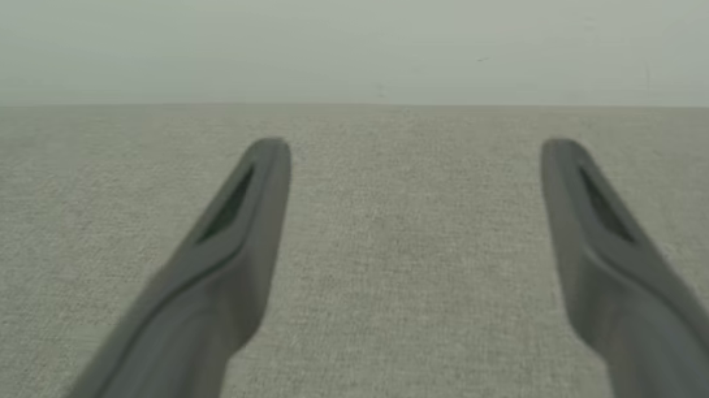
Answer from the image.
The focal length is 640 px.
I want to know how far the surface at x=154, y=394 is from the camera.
approximately 2.6 inches
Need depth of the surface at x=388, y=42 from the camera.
approximately 25.3 inches
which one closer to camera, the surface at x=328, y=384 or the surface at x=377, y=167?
the surface at x=328, y=384
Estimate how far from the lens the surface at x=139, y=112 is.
approximately 21.0 inches
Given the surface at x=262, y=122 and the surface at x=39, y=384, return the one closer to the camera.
the surface at x=39, y=384
